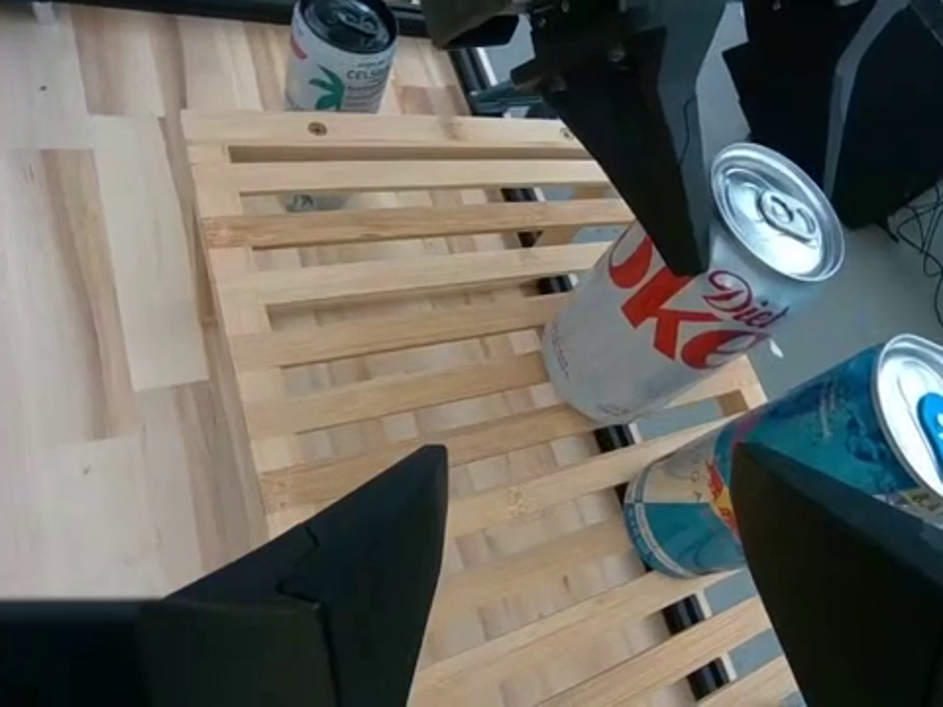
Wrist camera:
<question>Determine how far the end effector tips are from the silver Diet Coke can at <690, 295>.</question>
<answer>~10.8 cm</answer>
